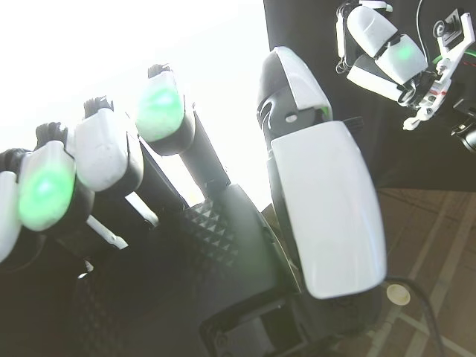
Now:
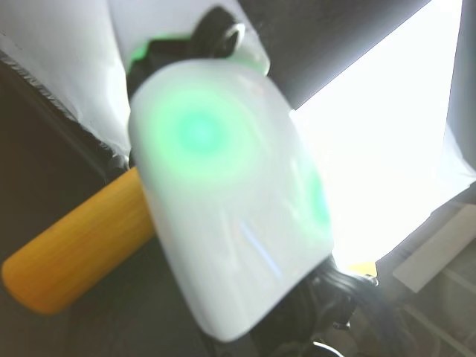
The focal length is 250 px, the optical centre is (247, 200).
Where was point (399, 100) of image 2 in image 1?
[225, 66]
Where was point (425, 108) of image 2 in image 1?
[252, 78]
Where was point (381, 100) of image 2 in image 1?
[205, 61]
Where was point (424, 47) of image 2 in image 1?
[236, 22]
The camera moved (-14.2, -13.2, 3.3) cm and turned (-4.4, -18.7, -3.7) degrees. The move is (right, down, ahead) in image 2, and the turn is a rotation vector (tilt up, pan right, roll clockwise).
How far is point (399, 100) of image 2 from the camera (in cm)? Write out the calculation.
Same point in image 1: (225, 66)
Lens distortion: too large to triangulate
Depth by eye ≈ 43.7 cm
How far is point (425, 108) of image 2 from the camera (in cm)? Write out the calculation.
Same point in image 1: (252, 78)
Lens distortion: too large to triangulate
Depth by eye ≈ 47.0 cm
